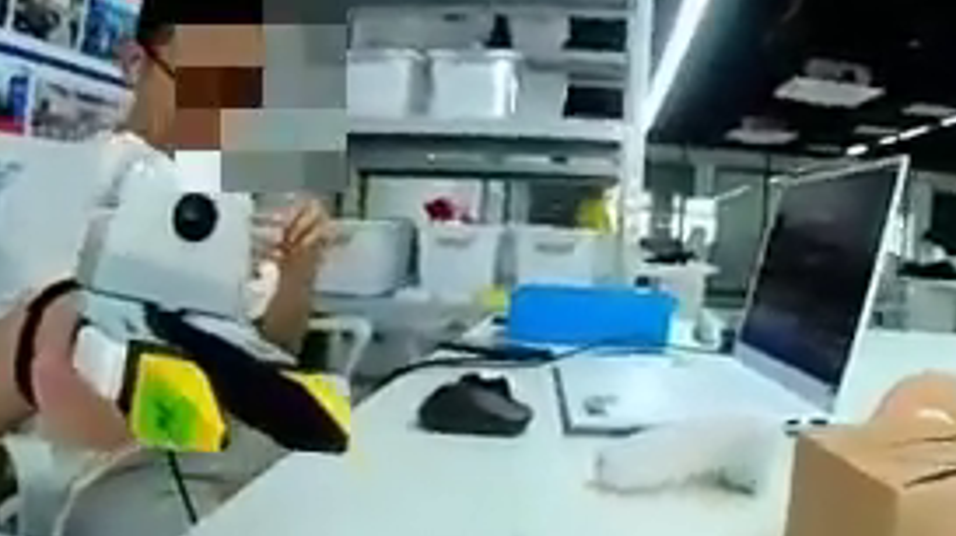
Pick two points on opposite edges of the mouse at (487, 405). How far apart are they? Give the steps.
Physical size ≈ 9.1 cm
Opposite edges: (426, 400), (531, 410)
Size in the image = √((531 − 426)² + (410 − 400)²) = 105 px
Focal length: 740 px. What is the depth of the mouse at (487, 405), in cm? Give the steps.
Distance from the camera = focal length × physical size / size in the image = 740 × 9.1 / 105 = 64.1 cm
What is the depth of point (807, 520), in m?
0.332
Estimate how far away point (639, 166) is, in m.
2.165
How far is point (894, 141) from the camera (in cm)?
531.7
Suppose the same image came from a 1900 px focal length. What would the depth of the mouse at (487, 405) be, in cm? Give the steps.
Distance from the camera = focal length × physical size / size in the image = 1900 × 9.1 / 105 = 164.7 cm
